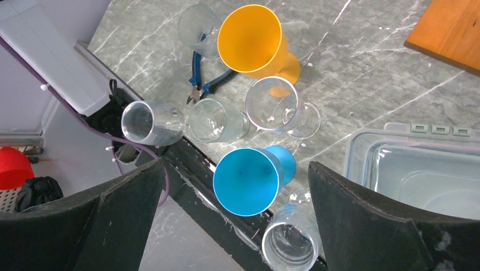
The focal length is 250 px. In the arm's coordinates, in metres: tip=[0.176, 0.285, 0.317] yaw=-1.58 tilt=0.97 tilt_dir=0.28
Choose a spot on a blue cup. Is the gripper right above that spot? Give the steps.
Blue cup: pixel (254, 171)
Spot straight below the gripper: (308, 152)
Error right in the image: about -0.074 m
Error up in the image: about -0.029 m
Image right, in the arm's axes = (cos(yaw), sin(yaw)) = (cos(-1.58), sin(-1.58)) = (-0.009, -1.000)
Image up, in the arm's axes = (-sin(yaw), cos(yaw)) = (1.000, -0.009)
Move = error right * image right + error up * image up = -0.074 * (-0.009, -1.000) + (-0.029) * (1.000, -0.009) = (-0.028, 0.074) m
Target = tip + move = (0.176, 0.285) + (-0.028, 0.074) = (0.148, 0.359) m
Distance to move = sqrt((-0.028)^2 + 0.074^2) = 0.079 m
Lined up (within 0.02 m)? 0.079 >= 0.02, so no
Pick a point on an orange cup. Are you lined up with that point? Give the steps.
Orange cup: pixel (255, 55)
Spot straight below the gripper: (308, 152)
Error right in the image: about -0.063 m
Error up in the image: about 0.149 m
Image right, in the arm's axes = (cos(yaw), sin(yaw)) = (cos(-1.58), sin(-1.58)) = (-0.009, -1.000)
Image up, in the arm's axes = (-sin(yaw), cos(yaw)) = (1.000, -0.009)
Move = error right * image right + error up * image up = -0.063 * (-0.009, -1.000) + 0.149 * (1.000, -0.009) = (0.150, 0.062) m
Target = tip + move = (0.176, 0.285) + (0.150, 0.062) = (0.326, 0.347) m
Distance to move = sqrt(0.150^2 + 0.062^2) = 0.162 m
Lined up (within 0.02 m)? 0.162 >= 0.02, so no
